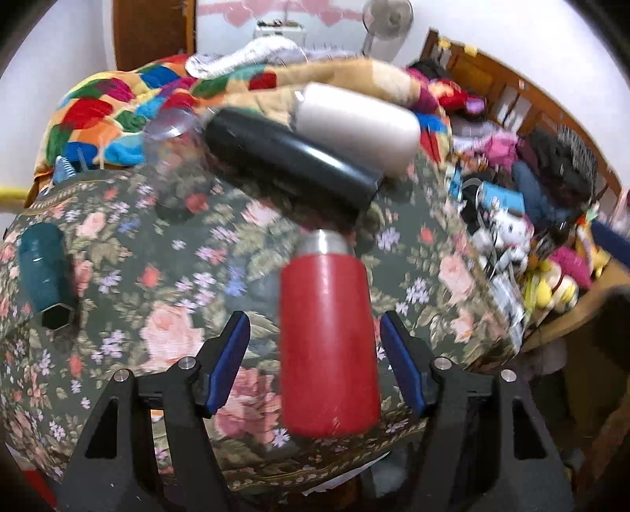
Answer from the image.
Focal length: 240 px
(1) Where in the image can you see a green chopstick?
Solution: no green chopstick visible
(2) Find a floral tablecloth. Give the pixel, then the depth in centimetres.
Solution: (165, 283), 17.5 cm
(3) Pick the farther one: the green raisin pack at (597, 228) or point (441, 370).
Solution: no green raisin pack in this image
